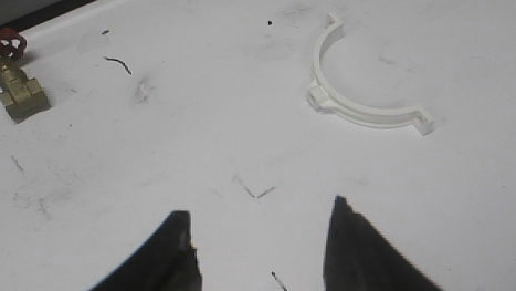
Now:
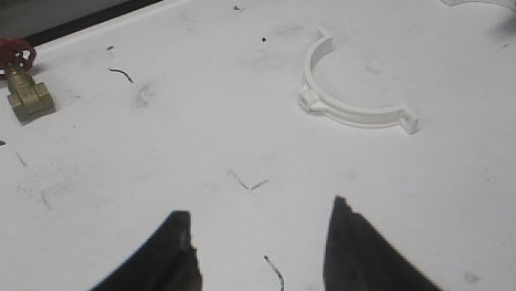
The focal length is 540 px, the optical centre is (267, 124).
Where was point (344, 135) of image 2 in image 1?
[354, 136]
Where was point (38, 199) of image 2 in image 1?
[36, 208]
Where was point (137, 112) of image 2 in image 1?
[136, 108]
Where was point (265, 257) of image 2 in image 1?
[272, 273]
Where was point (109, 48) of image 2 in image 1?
[105, 32]
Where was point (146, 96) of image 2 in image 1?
[145, 90]
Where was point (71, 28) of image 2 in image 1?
[62, 7]
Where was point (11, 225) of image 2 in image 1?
[10, 237]
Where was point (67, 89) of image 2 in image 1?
[62, 80]
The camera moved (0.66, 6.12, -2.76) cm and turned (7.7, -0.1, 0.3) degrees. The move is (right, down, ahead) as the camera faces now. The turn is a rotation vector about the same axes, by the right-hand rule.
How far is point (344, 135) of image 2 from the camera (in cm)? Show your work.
In image 1: (354, 136)
Lens distortion: small
With the camera's turn undone = (354, 136) rotated by (-7.7, 0.1, -0.3) degrees = (356, 209)
Parallax in y = 209 - 135 = 74 px
Pixels from centre = 209 - 124 = 85 px
Depth = (focal length * move down - pixels from centre * move ahead) / parallax = (540 * 6.12 - 85 * (-2.76)) / 74 = (3304.8 - (-234.6)) / 74 = 3539.4 / 74 = 47.8 cm
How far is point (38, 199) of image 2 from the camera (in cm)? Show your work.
In image 1: (36, 208)
Lens distortion: small
With the camera's turn undone = (36, 208) rotated by (-7.7, 0.1, -0.3) degrees = (31, 286)
Parallax in y = 286 - 199 = 87 px
Pixels from centre = 286 - 124 = 162 px
Depth = (focal length * move down - pixels from centre * move ahead) / parallax = (540 * 6.12 - 162 * (-2.76)) / 87 = (3304.8 - (-447.12)) / 87 = 3751.92 / 87 = 43.1 cm
